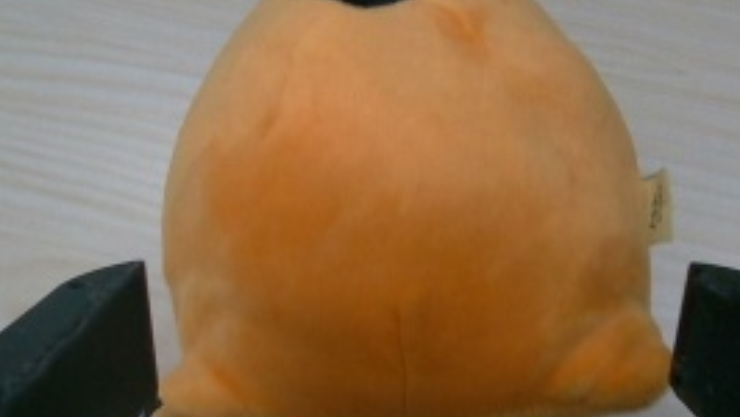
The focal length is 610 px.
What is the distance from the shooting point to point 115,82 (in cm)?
28.0

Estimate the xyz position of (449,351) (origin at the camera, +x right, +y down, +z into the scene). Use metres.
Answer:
(0.011, 0.021, 0.086)

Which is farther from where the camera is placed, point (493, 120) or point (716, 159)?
point (716, 159)

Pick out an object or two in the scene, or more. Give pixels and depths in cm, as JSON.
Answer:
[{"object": "orange plush toy", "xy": [404, 193], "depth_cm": 8.2}]

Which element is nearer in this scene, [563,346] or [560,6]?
[563,346]

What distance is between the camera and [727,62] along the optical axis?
261 millimetres

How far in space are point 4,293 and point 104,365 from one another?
0.586 ft

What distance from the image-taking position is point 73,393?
0.236 feet

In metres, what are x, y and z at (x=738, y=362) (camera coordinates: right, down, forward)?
(0.050, 0.021, 0.082)

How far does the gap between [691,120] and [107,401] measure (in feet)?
0.794

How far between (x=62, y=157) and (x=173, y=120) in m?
0.050

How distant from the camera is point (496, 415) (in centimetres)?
8.9

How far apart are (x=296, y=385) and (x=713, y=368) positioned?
0.200 feet

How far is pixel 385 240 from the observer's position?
83mm

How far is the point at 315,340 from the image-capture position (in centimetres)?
8.6

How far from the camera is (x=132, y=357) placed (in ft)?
0.288

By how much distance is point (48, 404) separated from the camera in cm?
6.7

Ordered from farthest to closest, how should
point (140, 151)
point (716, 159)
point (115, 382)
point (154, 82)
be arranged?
point (154, 82) → point (140, 151) → point (716, 159) → point (115, 382)
